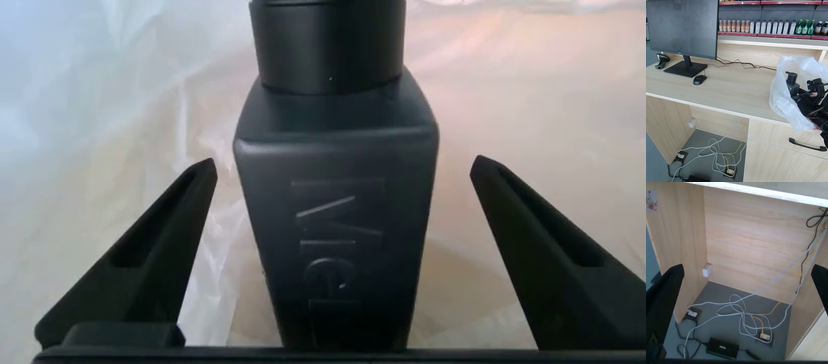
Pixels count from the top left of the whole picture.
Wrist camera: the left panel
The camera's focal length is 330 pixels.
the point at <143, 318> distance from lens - 7 cm
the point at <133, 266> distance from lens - 8 cm
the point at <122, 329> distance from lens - 6 cm
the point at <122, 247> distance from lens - 8 cm
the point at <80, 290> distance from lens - 7 cm
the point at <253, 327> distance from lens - 17 cm
